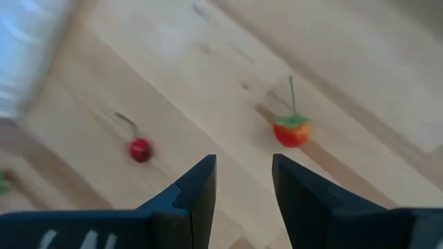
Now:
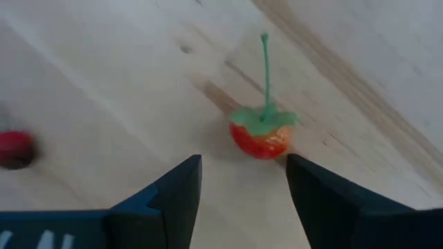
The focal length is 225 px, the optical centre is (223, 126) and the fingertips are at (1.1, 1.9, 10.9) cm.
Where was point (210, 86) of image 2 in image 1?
[260, 107]
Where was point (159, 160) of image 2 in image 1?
[226, 152]
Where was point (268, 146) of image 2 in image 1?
[295, 138]
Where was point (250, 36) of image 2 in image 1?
[282, 78]
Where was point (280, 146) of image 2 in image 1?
[303, 138]
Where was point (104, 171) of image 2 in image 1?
[192, 162]
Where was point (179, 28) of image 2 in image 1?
[238, 75]
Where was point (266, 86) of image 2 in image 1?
[293, 104]
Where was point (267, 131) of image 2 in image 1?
[295, 127]
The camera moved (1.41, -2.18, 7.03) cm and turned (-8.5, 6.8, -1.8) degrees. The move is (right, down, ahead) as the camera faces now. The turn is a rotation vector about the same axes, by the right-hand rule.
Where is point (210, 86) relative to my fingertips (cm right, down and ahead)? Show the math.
Same point in image 1: (260, 107)
Lens distortion: small
With the camera's turn undone = (260, 107) rotated by (8.5, -6.8, 1.8) degrees = (235, 74)
Parallax in x = 235 - 210 = 25 px
Pixels from centre = 235 - 223 = 12 px
Depth = (focal length * move right - pixels from centre * move ahead) / parallax = (225 * 1.41 - 12 * 7.03) / 25 = (317.25 - 84.36) / 25 = 232.89 / 25 = 9.3 cm
Right of the camera = (x - centre x) * depth / focal length = (210 - 223) * 9.3 / 225 = -0.5 cm
Down from the camera = (y - centre y) * depth / focal length = (86 - 126) * 9.3 / 225 = -1.7 cm
Offset = (right, down, depth) - fingertips = (-0.5, -1.7, 9.3) - (1.1, 1.9, 10.9) = (-1.6, -3.6, -1.6) cm
Between the fingers? no
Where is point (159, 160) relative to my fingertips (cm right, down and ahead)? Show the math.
Same point in image 1: (226, 152)
Lens distortion: small
With the camera's turn undone = (226, 152) rotated by (8.5, -6.8, 1.8) degrees = (199, 118)
Parallax in y = 118 - 160 = -42 px
Pixels from centre = 118 - 126 = -8 px
Depth = (focal length * move down - pixels from centre * move ahead) / parallax = (225 * (-2.18) - (-8) * 7.03) / (-42) = (-490.5 - (-56.24)) / (-42) = -434.26 / (-42) = 10.3 cm
Right of the camera = (x - centre x) * depth / focal length = (159 - 223) * 10.3 / 225 = -2.9 cm
Down from the camera = (y - centre y) * depth / focal length = (160 - 126) * 10.3 / 225 = 1.6 cm
Offset = (right, down, depth) - fingertips = (-2.9, 1.6, 10.3) - (1.1, 1.9, 10.9) = (-4.0, -0.3, -0.6) cm
Between the fingers? maybe
